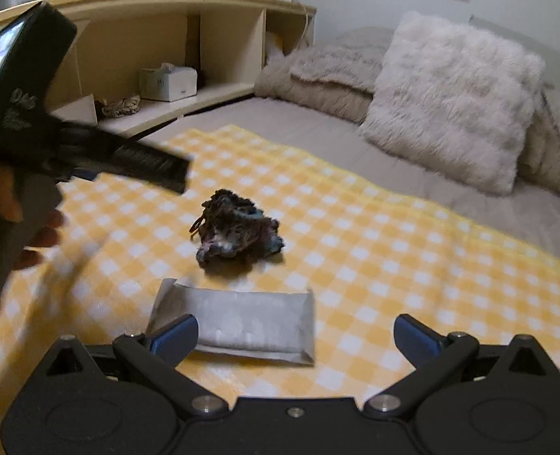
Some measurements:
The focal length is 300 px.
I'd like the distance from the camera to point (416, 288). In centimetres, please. It's roughly 29.4 centimetres from the lens.
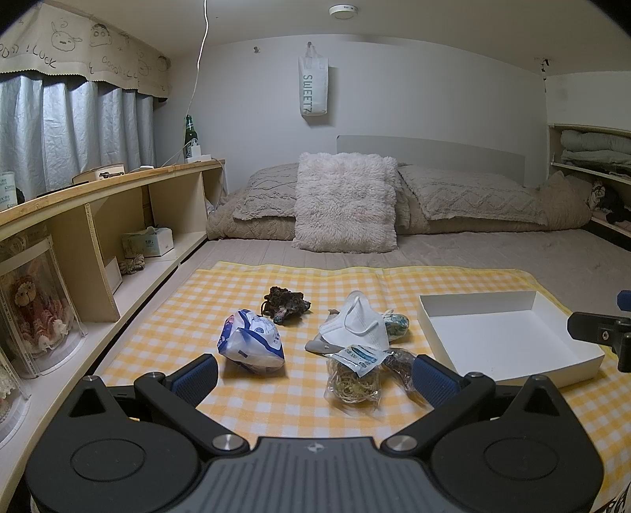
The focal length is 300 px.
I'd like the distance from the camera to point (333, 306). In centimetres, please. It's roughly 65.6 centimetres from the lens.
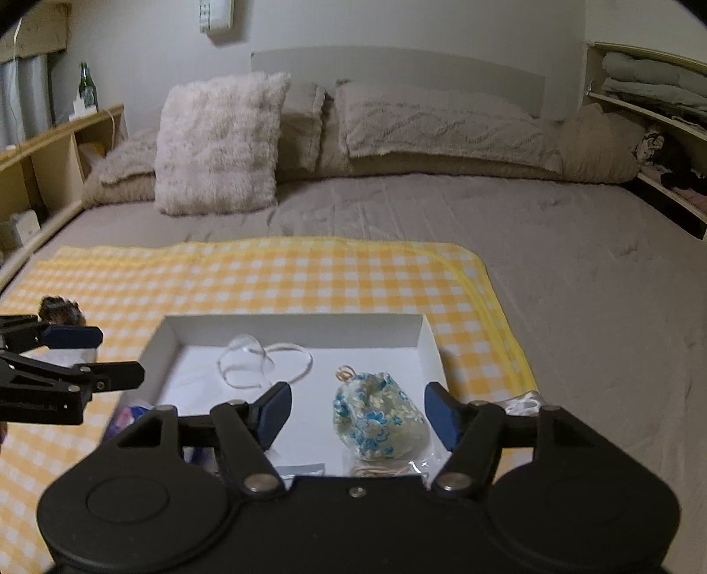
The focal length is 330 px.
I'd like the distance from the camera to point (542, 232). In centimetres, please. It's roughly 62.0 centimetres from the lens.
